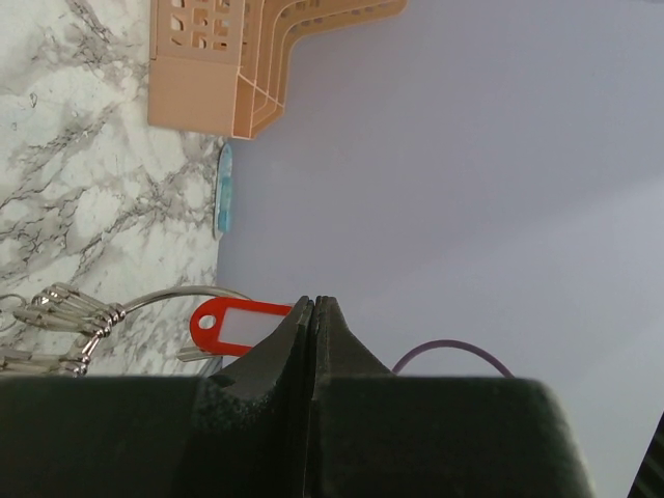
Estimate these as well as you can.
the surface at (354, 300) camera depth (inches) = 31.1
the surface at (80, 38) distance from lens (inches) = 11.6
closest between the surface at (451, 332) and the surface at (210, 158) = surface at (210, 158)
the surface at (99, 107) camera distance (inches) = 13.0
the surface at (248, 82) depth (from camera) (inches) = 17.4
